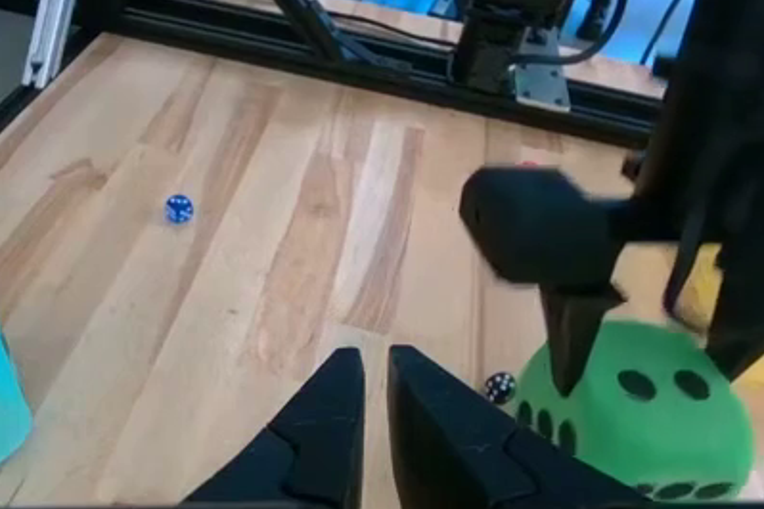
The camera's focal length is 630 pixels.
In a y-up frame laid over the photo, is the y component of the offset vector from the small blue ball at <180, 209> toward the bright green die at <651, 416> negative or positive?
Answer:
negative
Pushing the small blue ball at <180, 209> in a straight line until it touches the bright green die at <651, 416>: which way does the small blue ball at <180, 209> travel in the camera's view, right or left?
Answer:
right
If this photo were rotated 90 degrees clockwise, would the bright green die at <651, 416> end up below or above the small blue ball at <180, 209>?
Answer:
below
